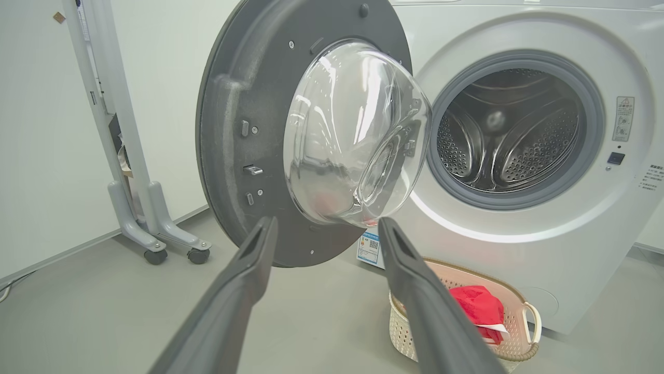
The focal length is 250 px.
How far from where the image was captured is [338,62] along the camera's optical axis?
0.317m

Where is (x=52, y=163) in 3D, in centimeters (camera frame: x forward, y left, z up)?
(65.7, 78.1, 9.8)

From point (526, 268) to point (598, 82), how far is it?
413mm

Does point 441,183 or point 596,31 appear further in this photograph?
point 441,183

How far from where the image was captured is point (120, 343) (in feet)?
1.611

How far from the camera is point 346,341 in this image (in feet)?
1.858

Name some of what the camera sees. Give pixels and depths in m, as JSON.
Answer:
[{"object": "door", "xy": [244, 135], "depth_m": 0.269}]

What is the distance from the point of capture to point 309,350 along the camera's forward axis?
0.540m

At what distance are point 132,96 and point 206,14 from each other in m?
0.356

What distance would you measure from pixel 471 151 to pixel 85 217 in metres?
1.128

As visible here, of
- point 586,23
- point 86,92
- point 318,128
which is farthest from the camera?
point 86,92

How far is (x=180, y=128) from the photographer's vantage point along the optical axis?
0.839 m

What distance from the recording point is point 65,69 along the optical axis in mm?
619

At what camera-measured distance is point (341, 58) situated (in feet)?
1.048

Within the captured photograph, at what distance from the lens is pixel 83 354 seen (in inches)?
18.13

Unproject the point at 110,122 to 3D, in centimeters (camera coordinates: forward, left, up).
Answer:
(74.3, 68.4, 23.5)

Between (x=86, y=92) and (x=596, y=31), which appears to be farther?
(x=86, y=92)

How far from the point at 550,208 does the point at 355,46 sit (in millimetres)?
536
